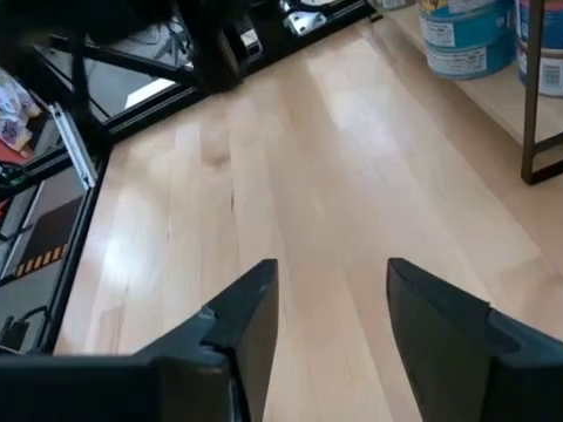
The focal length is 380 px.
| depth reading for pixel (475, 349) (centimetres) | 6.1 |
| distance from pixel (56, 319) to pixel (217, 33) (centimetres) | 38.3 |
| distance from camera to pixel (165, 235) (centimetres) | 46.9 |
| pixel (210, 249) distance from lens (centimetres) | 41.7 |
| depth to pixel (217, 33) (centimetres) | 26.1 |
